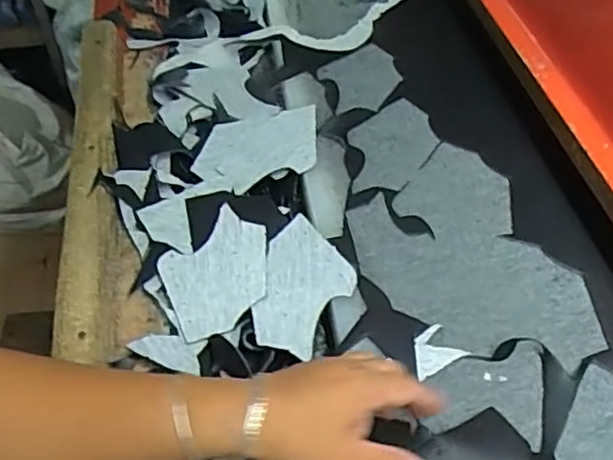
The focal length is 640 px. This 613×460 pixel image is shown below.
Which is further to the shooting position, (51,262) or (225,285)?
(51,262)

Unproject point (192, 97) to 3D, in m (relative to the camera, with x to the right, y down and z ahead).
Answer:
(-0.129, -0.150, 0.722)

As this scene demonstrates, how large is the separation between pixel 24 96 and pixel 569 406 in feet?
4.74

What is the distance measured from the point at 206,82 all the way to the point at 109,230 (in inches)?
9.35

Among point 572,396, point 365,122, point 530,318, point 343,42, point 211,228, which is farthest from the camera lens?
point 343,42

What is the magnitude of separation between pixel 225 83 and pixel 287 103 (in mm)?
85

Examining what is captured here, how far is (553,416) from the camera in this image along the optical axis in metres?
0.49

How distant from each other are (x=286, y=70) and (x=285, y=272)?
28.7 cm

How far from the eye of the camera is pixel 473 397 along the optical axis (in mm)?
504

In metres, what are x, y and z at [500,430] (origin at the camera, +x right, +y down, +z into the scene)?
(0.147, 0.152, 0.487)

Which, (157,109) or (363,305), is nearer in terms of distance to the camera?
(363,305)

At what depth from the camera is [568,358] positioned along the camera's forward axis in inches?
20.72

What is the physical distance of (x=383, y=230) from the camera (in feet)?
2.03

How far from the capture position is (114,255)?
0.60 metres

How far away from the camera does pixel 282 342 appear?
54.4cm

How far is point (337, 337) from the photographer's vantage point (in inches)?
21.51

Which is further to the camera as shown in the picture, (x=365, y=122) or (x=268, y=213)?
(x=365, y=122)

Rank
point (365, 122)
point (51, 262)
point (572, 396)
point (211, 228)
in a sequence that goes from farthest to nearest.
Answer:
point (51, 262) → point (365, 122) → point (211, 228) → point (572, 396)

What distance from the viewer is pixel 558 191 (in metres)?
0.79

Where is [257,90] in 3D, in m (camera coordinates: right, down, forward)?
(-0.059, -0.167, 0.766)

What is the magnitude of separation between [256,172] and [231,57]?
0.22m

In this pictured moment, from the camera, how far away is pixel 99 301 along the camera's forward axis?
0.55m

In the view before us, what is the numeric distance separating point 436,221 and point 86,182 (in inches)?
13.40
